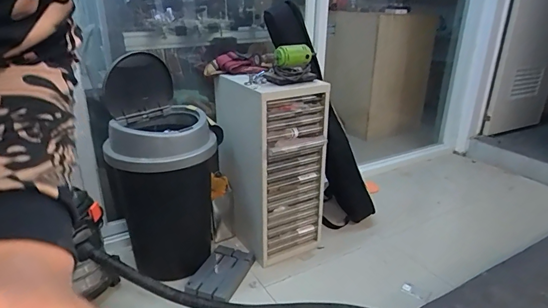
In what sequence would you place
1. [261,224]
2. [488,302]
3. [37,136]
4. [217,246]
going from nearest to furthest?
[37,136] → [488,302] → [261,224] → [217,246]

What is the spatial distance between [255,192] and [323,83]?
1.569 ft

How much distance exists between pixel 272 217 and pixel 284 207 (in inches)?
2.62

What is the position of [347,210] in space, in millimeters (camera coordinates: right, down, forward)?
(356, 274, 1833)

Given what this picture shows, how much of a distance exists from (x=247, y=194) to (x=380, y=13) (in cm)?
181.3

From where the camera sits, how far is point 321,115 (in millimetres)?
1406

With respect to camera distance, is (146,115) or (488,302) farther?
(146,115)

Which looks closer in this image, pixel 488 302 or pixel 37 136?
pixel 37 136

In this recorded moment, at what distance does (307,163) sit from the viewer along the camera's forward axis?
1448mm

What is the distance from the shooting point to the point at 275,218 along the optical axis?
1.515 m

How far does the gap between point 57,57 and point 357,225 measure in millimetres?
1615

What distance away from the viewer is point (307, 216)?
154.1 centimetres

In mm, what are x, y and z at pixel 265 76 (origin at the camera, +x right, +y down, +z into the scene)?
(-32, -283, 1383)

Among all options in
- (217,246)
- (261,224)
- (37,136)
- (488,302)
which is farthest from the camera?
(217,246)

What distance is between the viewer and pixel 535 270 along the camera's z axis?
0.366 metres

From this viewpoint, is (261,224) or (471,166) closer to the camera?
(261,224)

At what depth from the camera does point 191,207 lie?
1.494 m

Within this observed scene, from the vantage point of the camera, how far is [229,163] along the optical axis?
1560 mm

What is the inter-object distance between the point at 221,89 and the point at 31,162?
1.229 meters

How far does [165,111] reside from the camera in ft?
4.718

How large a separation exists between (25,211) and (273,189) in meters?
1.170

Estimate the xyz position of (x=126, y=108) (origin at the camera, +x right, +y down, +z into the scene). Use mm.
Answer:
(-521, -163, 1349)

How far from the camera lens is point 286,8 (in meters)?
1.485
